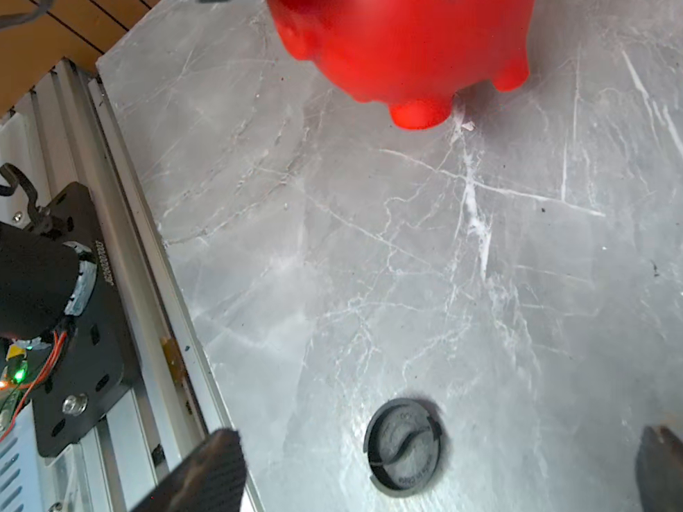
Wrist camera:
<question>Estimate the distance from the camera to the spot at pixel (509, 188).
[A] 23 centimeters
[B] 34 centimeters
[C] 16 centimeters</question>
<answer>A</answer>
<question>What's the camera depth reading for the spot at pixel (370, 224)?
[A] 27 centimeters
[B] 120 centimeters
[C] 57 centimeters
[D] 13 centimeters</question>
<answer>A</answer>
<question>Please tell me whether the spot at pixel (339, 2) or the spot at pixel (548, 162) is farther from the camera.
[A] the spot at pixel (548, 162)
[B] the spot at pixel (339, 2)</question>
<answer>A</answer>
